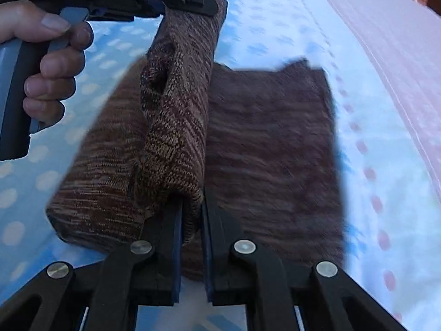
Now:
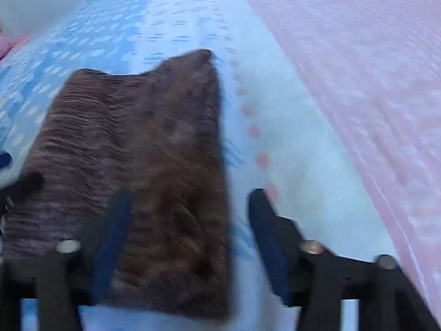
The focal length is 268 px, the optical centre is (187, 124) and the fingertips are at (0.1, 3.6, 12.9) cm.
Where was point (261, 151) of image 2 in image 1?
[368, 165]
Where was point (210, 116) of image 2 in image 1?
[327, 125]
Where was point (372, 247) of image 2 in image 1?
out of view
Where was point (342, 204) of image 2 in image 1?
[429, 227]
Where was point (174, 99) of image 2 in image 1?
[295, 100]
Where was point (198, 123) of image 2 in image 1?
[318, 128]
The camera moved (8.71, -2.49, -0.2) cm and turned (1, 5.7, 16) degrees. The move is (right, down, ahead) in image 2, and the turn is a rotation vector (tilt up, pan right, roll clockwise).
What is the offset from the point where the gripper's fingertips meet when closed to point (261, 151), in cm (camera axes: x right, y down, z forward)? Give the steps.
In image 1: (368, 165)
Lens distortion: too large to triangulate
Depth ≈ 21.9 cm
Right of the camera ≈ 6.2 cm
Down from the camera ≈ 2.2 cm
From the fingertips = (right, down, depth) − fingertips = (6.2, 2.2, 21.9) − (0.1, 3.6, 12.9) = (6.1, -1.4, 9.0) cm
Between the fingers? no
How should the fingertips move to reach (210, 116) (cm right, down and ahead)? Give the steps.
In image 1: (327, 125)
Lens distortion: too large to triangulate
Depth ≈ 25.4 cm
Right of the camera = (x − centre x) × depth ÷ focal length = (210 − 187) × 25.4 ÷ 268 = 2.2 cm
Down from the camera = (y − centre y) × depth ÷ focal length = (116 − 124) × 25.4 ÷ 268 = -0.8 cm
From the fingertips = (right, down, depth) − fingertips = (2.2, -0.8, 25.4) − (0.1, 3.6, 12.9) = (2.1, -4.4, 12.5) cm
Between the fingers? no
